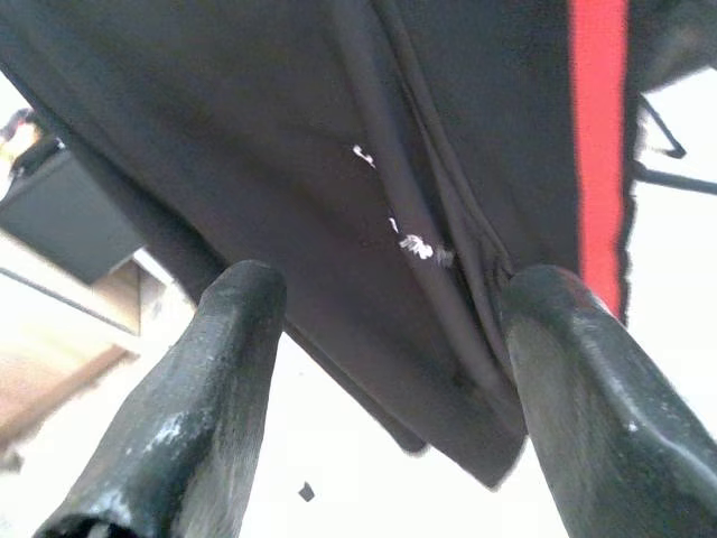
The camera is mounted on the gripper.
- Need depth of the cloth @ (449,135) from the camera. A rough figure will do.
- about 15 cm
- I'd like the distance from the camera to the spot at pixel (297,517). A rough figure will do.
- about 87 cm
- Estimate how far from the lens the spot at pixel (562,474) is. A rough figure will do.
- about 7 cm
- how far away is the spot at pixel (508,232) from the cloth @ (449,135)
A rough figure will do.
- about 4 cm
- What depth would a depth sensor at the camera report for the spot at pixel (435,89)? A rough figure will do.
- about 14 cm
- How far into the scene is the spot at pixel (574,389), counting from the camera? A rough figure will do.
- about 7 cm
